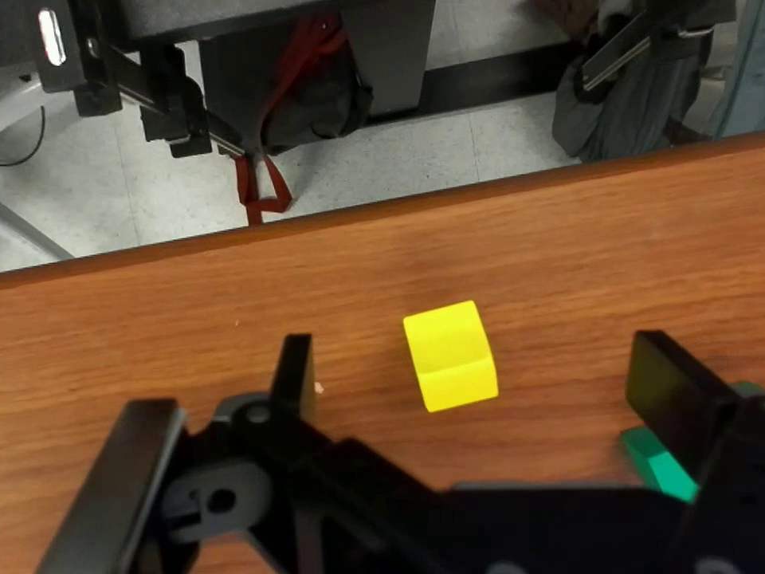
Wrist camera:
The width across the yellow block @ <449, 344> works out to 2.8 centimeters.
